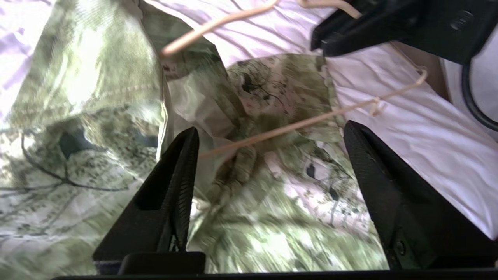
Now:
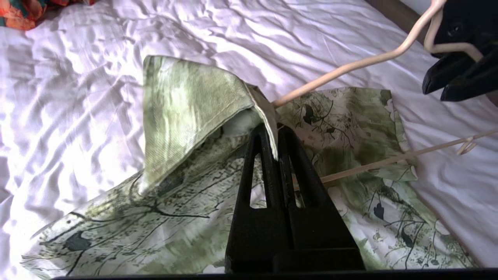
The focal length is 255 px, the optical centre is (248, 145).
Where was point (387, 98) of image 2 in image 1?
[321, 64]
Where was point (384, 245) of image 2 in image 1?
[314, 201]
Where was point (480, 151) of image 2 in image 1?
[399, 112]
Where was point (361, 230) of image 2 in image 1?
[294, 189]
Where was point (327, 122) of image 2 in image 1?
[264, 90]
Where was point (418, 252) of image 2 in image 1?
[342, 203]
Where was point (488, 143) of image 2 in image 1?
[406, 104]
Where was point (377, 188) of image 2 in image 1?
[310, 150]
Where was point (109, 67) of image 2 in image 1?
[22, 34]
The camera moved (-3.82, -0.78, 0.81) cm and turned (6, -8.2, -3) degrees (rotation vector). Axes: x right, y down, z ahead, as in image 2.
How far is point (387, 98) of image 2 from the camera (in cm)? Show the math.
Same point in image 1: (321, 64)
Lens distortion: small
Corrected for the turn = (321, 64) rotated by (-6, 8.2, 3) degrees = (363, 94)
Disparity in x = 363 - 387 = -24 px
Pixels from centre = 363 - 248 = 115 px
Depth = (focal length * move right - pixels from centre * move ahead) / disparity = (255 * (-3.82) - 115 * 0.81) / (-24) = (-974.1 - 93.15) / (-24) = -1067.25 / (-24) = 44.5 cm
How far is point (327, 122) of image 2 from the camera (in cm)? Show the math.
Same point in image 1: (264, 90)
Lens distortion: small
Corrected for the turn = (264, 90) rotated by (-6, 8.2, 3) degrees = (303, 119)
Disparity in x = 303 - 327 = -24 px
Pixels from centre = 303 - 248 = 55 px
Depth = (focal length * move right - pixels from centre * move ahead) / disparity = (255 * (-3.82) - 55 * 0.81) / (-24) = (-974.1 - 44.55) / (-24) = -1018.65 / (-24) = 42.4 cm
